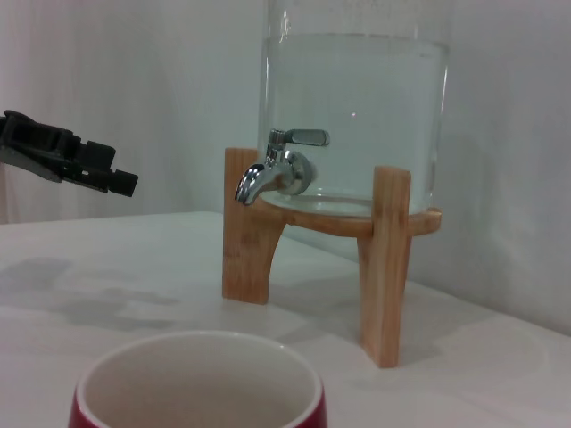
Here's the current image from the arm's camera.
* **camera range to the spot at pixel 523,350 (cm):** 45.2
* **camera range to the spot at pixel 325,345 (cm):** 43.7
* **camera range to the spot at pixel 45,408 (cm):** 32.9
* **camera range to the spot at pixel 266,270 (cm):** 50.8
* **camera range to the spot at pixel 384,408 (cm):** 35.0
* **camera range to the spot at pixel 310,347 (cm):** 43.4
